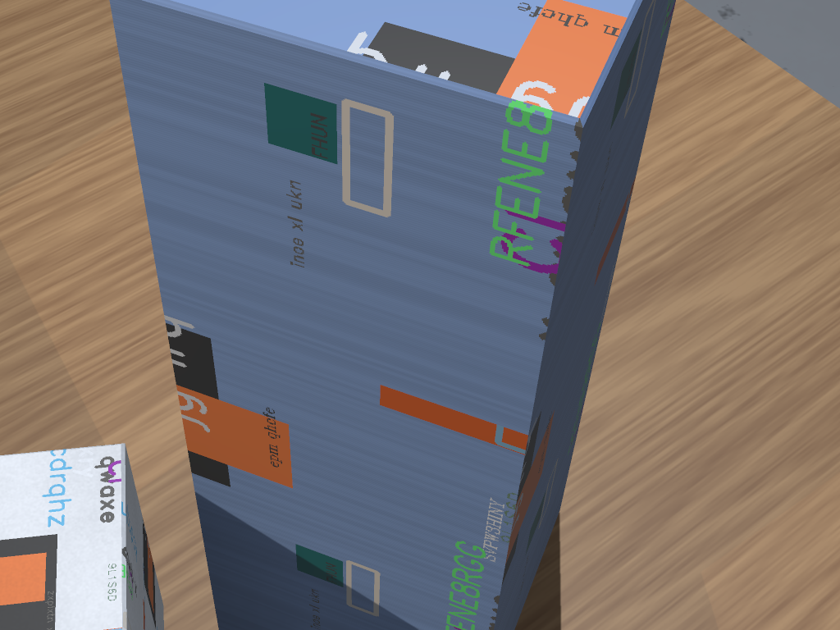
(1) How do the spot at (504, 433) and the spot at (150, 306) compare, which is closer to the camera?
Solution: The spot at (504, 433)
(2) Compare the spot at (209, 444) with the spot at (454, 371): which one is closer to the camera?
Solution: The spot at (454, 371)
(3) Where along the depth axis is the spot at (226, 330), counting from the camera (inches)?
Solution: 9.8 inches
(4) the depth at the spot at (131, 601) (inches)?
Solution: 11.2 inches
